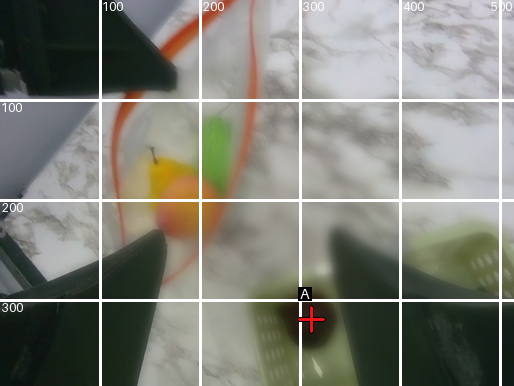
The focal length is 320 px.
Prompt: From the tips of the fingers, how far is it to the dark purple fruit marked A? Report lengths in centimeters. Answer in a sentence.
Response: Right now, the dark purple fruit marked A is 17.0 cm from the gripper tips.

